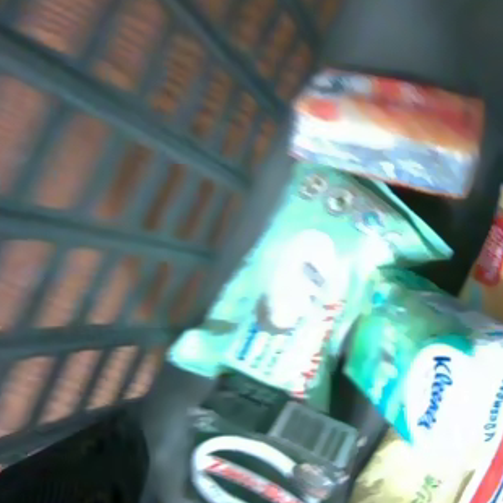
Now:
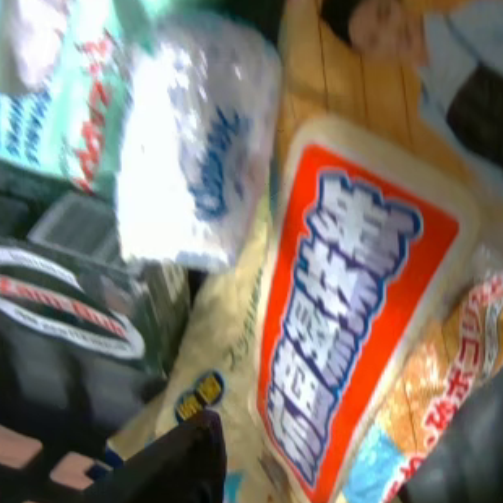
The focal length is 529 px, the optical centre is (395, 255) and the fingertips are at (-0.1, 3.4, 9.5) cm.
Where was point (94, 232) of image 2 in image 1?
[311, 432]
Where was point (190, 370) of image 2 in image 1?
out of view
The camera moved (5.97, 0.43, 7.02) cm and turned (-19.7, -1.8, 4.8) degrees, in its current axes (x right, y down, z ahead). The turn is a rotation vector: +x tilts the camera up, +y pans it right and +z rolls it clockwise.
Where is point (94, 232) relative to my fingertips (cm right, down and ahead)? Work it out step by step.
Same point in image 1: (311, 432)
Lens distortion: small
Corrected for the turn = (311, 432) rotated by (19.7, 1.8, -4.8) degrees = (339, 249)
Disparity in x = 339 - 94 = 245 px
Pixels from centre = 339 - 395 = -56 px
Depth = (focal length * move right - pixels from centre * move ahead) / disparity = (529 * 5.97 - (-56) * 7.02) / 245 = (3158.13 - (-393.12)) / 245 = 3551.25 / 245 = 14.5 cm
Right of the camera = (x - centre x) * depth / focal length = (94 - 395) * 14.5 / 529 = -8.3 cm
Down from the camera = (y - centre y) * depth / focal length = (232 - 255) * 14.5 / 529 = -0.6 cm
Offset = (right, down, depth) - fingertips = (-8.3, -0.6, 14.5) - (-0.1, 3.4, 9.5) = (-8.2, -4.0, 5.0) cm
Is that point where the fingertips would close? no
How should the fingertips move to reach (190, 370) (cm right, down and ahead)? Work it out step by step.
Same point in image 1: out of view, so can't triangulate
Estimated depth ~ 17.2 cm
Right of the camera = (x - centre x) * depth / focal length = (190 - 395) * 17.2 / 529 = -6.7 cm
Down from the camera = (y - centre y) * depth / focal length = (370 - 255) * 17.2 / 529 = 3.7 cm
Offset = (right, down, depth) - fingertips = (-6.7, 3.7, 17.2) - (-0.1, 3.4, 9.5) = (-6.6, 0.3, 7.7) cm
Is that point where the fingertips would close? no
